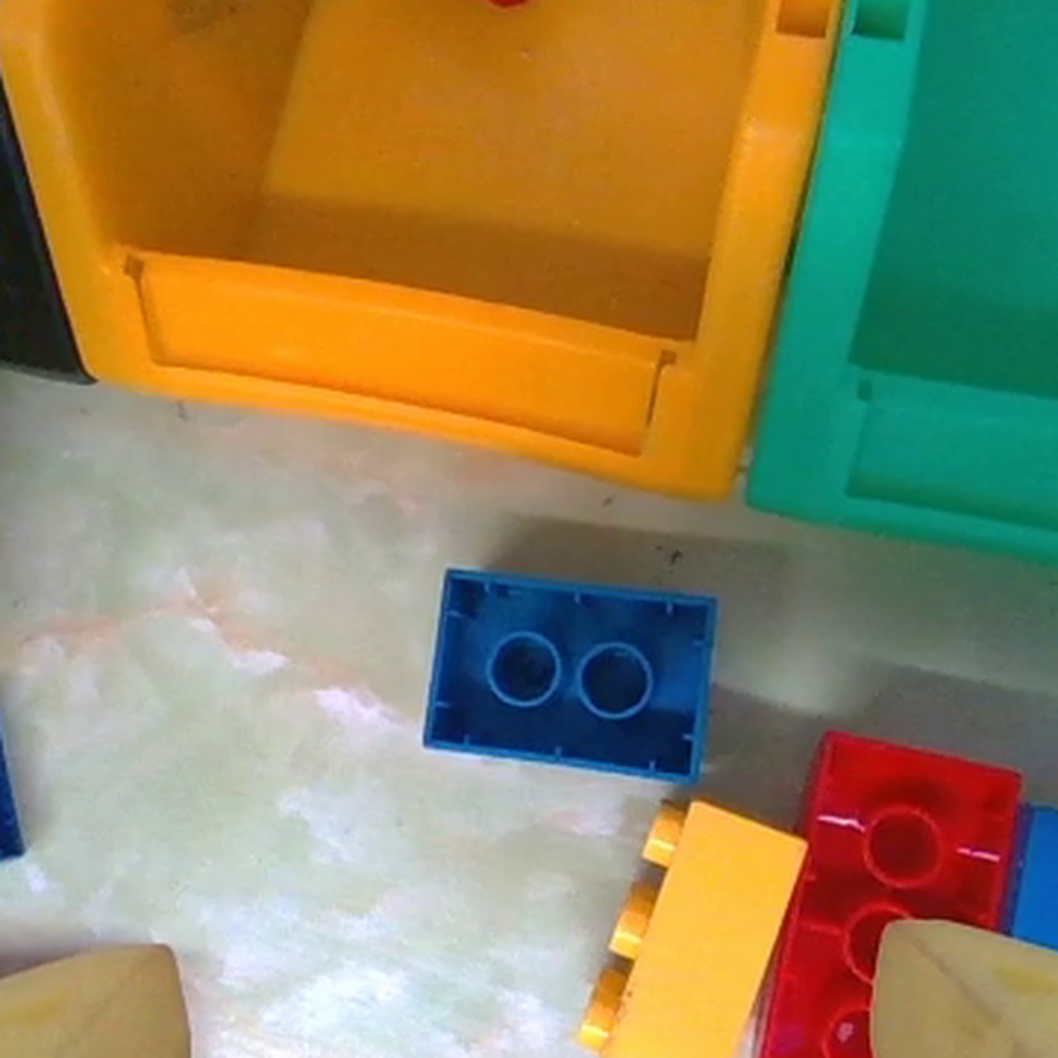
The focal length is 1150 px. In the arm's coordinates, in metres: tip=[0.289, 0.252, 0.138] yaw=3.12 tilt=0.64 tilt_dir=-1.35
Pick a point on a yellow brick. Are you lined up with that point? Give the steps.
Yellow brick: at (695, 965)
Going straight down, the gripper lands at: (641, 855)
Error right in the image ~ 0.010 m
Error up in the image ~ -0.015 m
Image right, in the arm's axes = (cos(yaw), sin(yaw)) = (cos(3.12), sin(3.12)) = (-1.000, 0.022)
Image up, in the arm's axes = (-sin(yaw), cos(yaw)) = (-0.022, -1.000)
Move = error right * image right + error up * image up = 0.010 * (-1.000, 0.022) + (-0.015) * (-0.022, -1.000) = (-0.010, 0.015) m
Goal = tip + move = (0.289, 0.252) + (-0.010, 0.015) = (0.279, 0.267) m
Distance to move = sqrt((-0.010)**2 + 0.015**2) = 0.018 m
Lined up (within 0.02 m)? 0.018 < 0.02, so yes
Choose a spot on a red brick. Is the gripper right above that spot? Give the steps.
Red brick: at (903, 847)
Going straight down, the gripper lands at: (641, 855)
Error right in the image ~ 0.045 m
Error up in the image ~ 0.002 m
Image right, in the arm's axes = (cos(yaw), sin(yaw)) = (cos(3.12), sin(3.12)) = (-1.000, 0.022)
Image up, in the arm's axes = (-sin(yaw), cos(yaw)) = (-0.022, -1.000)
Move = error right * image right + error up * image up = 0.045 * (-1.000, 0.022) + 0.002 * (-0.022, -1.000) = (-0.045, -0.001) m
Goal = tip + move = (0.289, 0.252) + (-0.045, -0.001) = (0.244, 0.251) m
Distance to move = sqrt((-0.045)**2 + (-0.001)**2) = 0.045 m
Lined up (within 0.02 m)? 0.045 >= 0.02, so no
